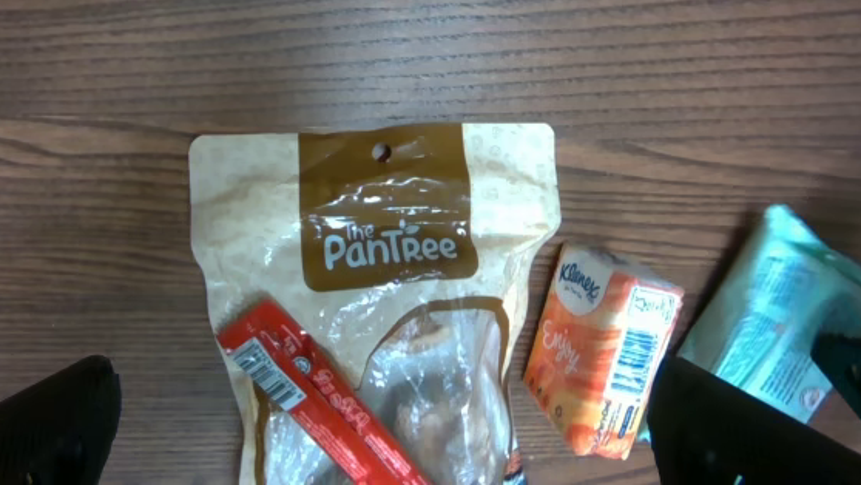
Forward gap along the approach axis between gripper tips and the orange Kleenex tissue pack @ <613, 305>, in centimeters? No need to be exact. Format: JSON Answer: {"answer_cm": 8}
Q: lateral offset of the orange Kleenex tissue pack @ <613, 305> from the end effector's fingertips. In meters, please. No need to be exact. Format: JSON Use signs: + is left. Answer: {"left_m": -0.09}
